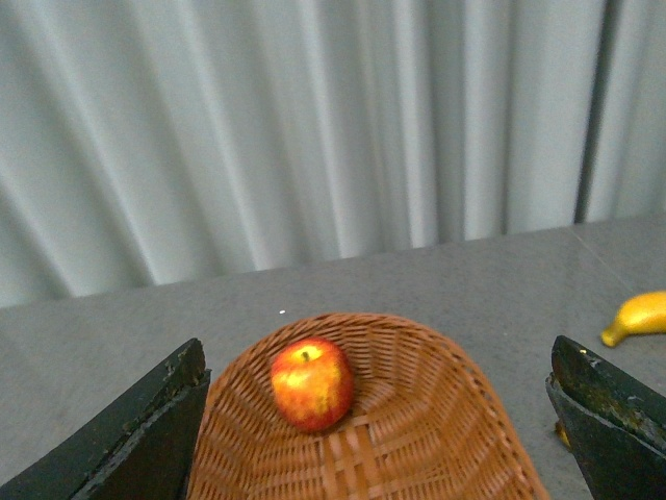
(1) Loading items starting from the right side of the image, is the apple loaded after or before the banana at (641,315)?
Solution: After.
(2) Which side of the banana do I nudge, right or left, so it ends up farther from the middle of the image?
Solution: Left.
